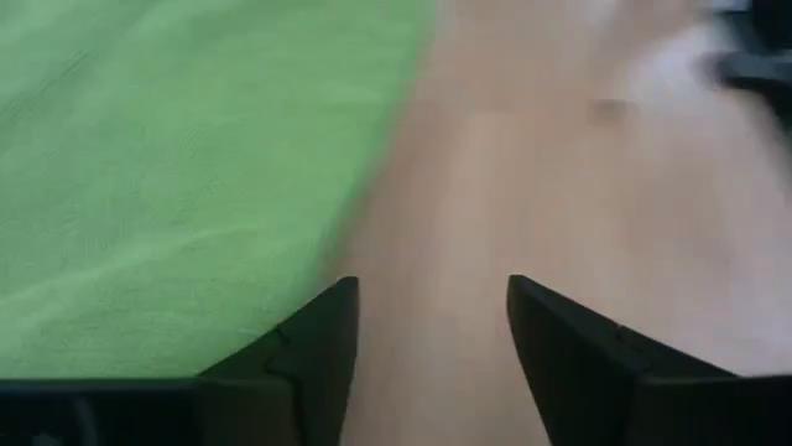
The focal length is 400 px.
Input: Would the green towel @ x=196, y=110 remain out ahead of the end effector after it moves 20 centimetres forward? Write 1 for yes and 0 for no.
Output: 0
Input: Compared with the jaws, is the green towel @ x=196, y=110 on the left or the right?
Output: left
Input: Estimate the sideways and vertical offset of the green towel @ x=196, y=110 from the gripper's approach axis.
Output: left: 9.9 centimetres, then up: 4.3 centimetres
